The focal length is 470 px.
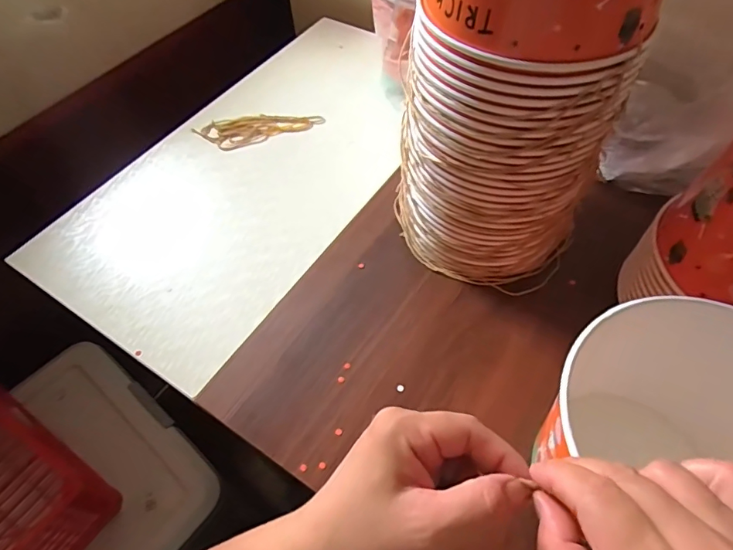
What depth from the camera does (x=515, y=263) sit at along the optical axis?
1.470 feet

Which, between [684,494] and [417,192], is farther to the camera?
[417,192]

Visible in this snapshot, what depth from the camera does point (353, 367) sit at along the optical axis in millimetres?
413

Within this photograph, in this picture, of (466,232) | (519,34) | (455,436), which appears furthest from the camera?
(466,232)

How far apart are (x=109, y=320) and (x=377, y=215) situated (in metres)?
0.29

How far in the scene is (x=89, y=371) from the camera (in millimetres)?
864

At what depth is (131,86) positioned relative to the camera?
2.709ft

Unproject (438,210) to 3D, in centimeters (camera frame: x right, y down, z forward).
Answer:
(6.4, -5.7, 41.5)

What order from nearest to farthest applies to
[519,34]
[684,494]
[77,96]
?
[684,494], [519,34], [77,96]

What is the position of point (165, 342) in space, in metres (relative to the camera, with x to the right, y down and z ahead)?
(-0.189, 0.064, 0.439)

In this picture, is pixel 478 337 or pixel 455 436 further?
pixel 478 337

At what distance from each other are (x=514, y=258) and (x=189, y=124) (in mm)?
459

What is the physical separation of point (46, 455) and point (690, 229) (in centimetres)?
93.4

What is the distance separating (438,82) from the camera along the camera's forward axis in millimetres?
337

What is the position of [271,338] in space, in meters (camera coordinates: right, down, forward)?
(-0.089, 0.060, 0.435)

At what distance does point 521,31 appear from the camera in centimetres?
27.9

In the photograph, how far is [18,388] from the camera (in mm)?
831

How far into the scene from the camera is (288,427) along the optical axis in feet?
1.28

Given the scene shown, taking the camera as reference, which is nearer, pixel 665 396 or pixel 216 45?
pixel 665 396

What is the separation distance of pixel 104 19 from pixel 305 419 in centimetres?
92.0

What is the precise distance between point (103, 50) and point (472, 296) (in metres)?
0.96

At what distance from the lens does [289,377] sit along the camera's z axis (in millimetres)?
412

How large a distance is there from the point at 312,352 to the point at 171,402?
50.8 centimetres
